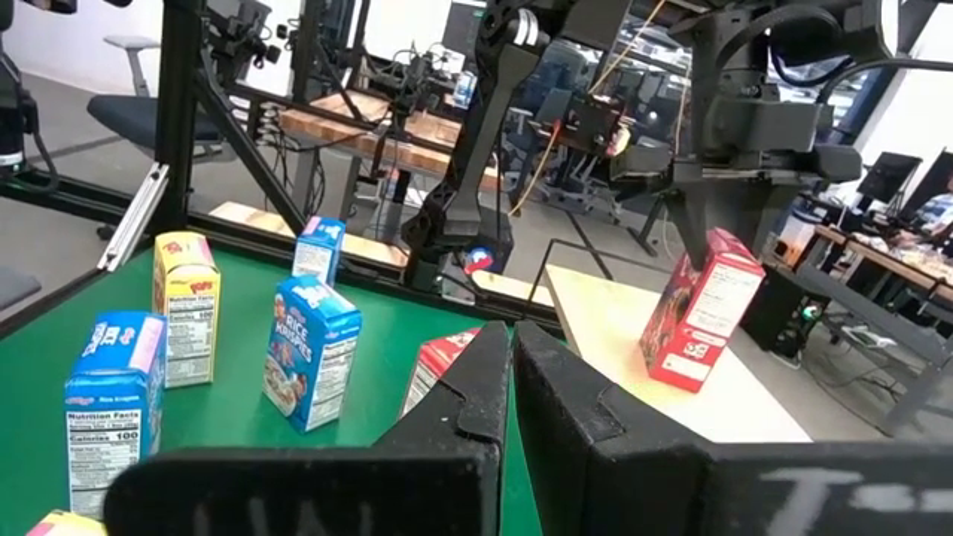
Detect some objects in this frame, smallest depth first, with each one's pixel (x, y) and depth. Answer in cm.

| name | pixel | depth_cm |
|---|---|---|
| blue cereal box | [113, 389] | 28.0 |
| red cereal box | [697, 313] | 39.0 |
| yellow cereal box | [186, 279] | 39.6 |
| blue cereal box | [313, 338] | 40.4 |
| wooden workbench | [603, 322] | 49.2 |
| blue cereal box | [317, 252] | 52.2 |
| wooden workbench | [358, 246] | 81.3 |
| black office chair | [133, 118] | 202.2 |
| black computer tower | [782, 313] | 311.7 |

